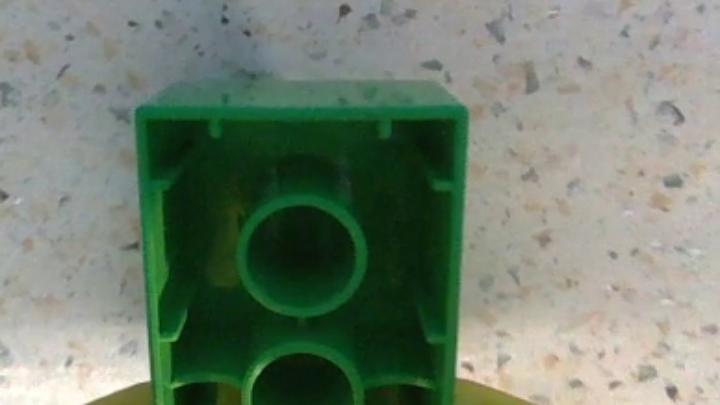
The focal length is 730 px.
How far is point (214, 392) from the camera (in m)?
0.091
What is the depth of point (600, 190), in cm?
11.0
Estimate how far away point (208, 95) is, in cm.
7.9
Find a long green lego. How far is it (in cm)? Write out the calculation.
Pixel: (305, 201)
Edges: (149, 335), (455, 335)
Size in the image = 455 - 149 = 306 px
True size ~ 3.1 cm
Depth = focal length * true size / size in the image = 730 * 3.1 / 306 = 7.4 cm
